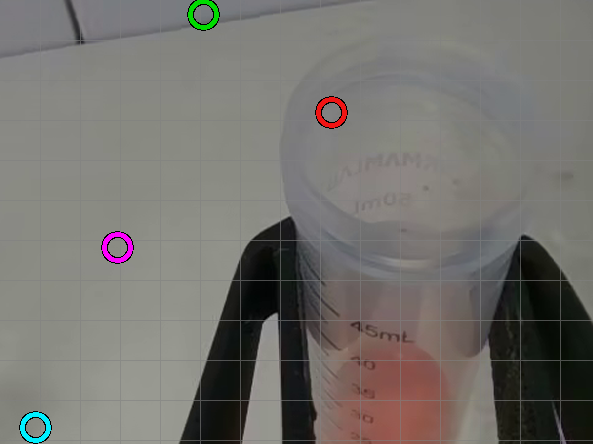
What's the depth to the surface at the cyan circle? 296 mm
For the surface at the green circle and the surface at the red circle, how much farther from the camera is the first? 296 mm
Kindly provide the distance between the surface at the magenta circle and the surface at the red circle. 244 mm
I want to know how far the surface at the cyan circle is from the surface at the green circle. 219 mm
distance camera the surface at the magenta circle 340 mm
